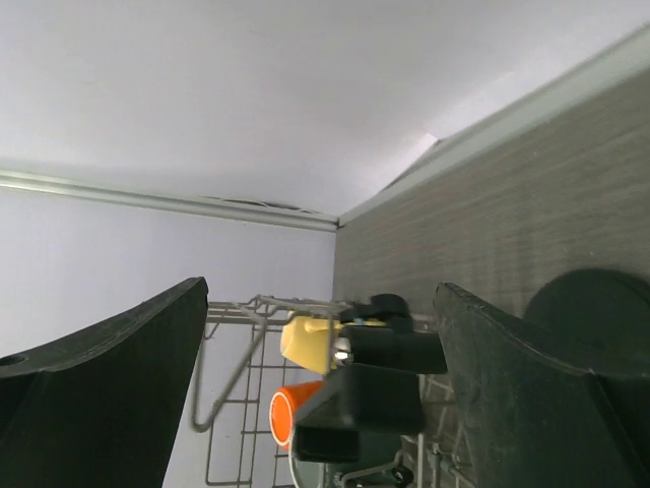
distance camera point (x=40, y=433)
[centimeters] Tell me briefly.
From the lens, point (x=40, y=433) is about 6.5 centimeters away.
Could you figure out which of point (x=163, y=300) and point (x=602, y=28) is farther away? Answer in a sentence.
Between point (x=602, y=28) and point (x=163, y=300), the one that lies farther from the camera is point (x=602, y=28).
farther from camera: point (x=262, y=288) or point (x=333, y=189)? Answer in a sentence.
Checking point (x=262, y=288) against point (x=333, y=189), the farther from the camera turns out to be point (x=262, y=288).
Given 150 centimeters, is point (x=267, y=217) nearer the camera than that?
Yes.
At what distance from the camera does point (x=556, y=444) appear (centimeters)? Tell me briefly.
The depth at point (x=556, y=444) is 7.1 centimeters.
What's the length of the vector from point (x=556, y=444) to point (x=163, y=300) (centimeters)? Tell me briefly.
distance from point (x=556, y=444) to point (x=163, y=300) is roughly 10.4 centimeters
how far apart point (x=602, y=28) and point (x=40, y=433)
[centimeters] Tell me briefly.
Straight-line distance, point (x=602, y=28) to point (x=40, y=433): 36.3 centimeters.
